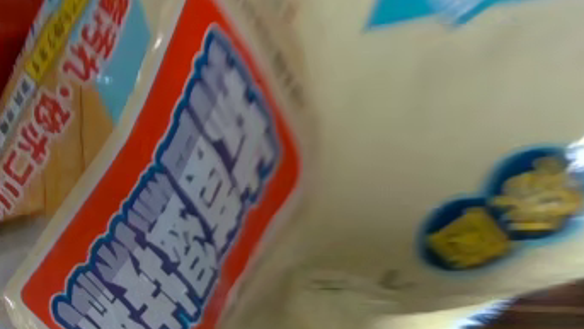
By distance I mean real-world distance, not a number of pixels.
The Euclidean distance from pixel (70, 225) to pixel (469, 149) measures 9 cm.
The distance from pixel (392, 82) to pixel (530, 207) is 2 cm.
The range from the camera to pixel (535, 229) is 7 cm.
